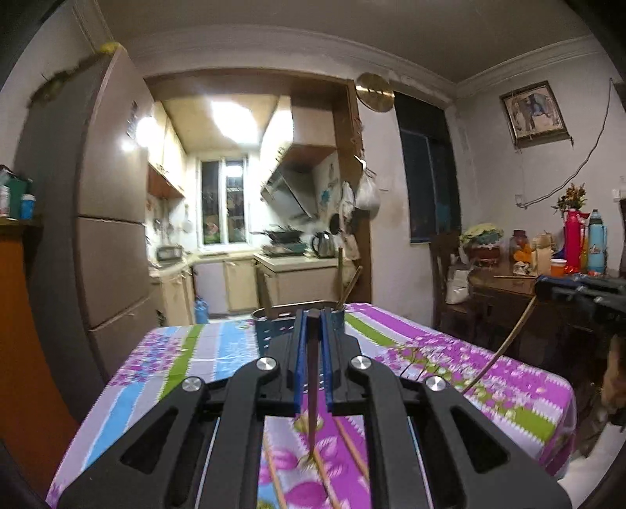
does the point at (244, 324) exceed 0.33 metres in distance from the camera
yes

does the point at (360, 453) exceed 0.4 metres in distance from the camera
no

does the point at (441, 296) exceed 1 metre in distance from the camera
yes

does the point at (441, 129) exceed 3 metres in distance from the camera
no

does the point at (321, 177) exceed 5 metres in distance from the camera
no

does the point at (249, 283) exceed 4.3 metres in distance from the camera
no

